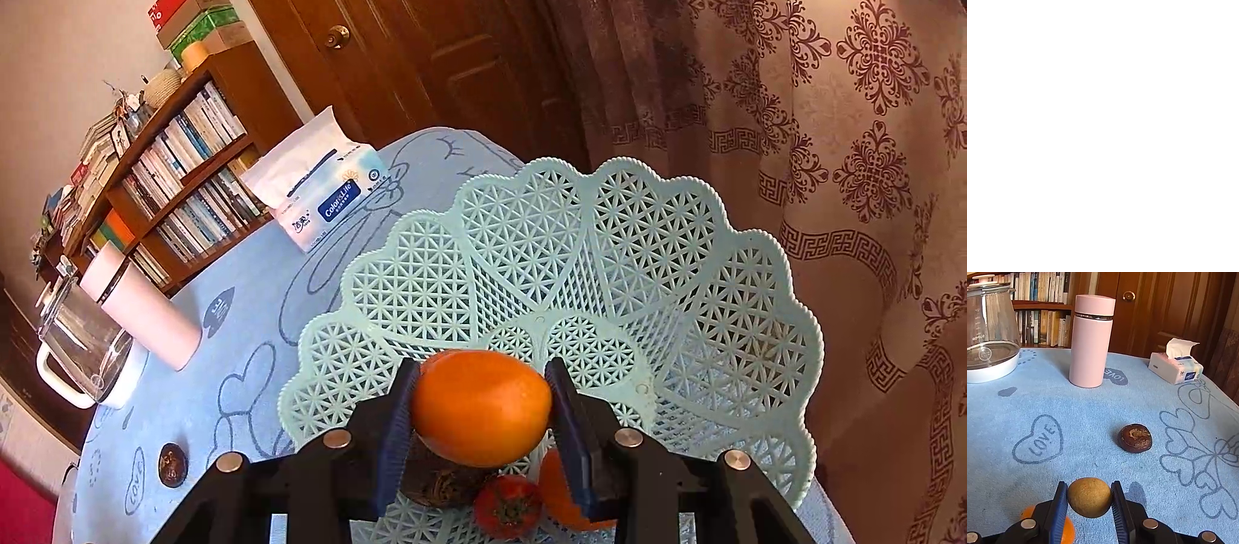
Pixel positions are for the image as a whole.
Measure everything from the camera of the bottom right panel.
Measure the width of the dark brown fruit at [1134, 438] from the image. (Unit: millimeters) 40 mm.
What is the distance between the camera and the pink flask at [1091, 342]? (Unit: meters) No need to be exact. 0.29 m.
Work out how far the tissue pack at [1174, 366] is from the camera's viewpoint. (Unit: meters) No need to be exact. 0.39 m.
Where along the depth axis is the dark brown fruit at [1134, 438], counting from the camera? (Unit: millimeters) 224 mm.
